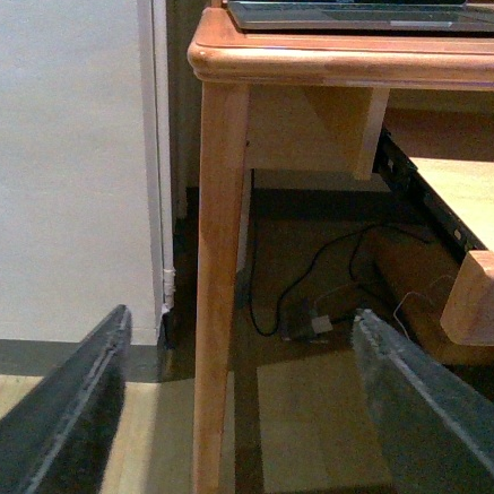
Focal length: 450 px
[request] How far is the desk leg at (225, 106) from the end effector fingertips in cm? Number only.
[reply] 28.5
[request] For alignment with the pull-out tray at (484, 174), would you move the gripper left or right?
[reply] right
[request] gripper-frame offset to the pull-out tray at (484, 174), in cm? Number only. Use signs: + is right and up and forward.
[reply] 20.4, -6.3, 23.3
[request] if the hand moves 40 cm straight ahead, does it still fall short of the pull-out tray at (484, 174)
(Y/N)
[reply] N
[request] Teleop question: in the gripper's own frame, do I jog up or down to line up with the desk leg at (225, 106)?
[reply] down
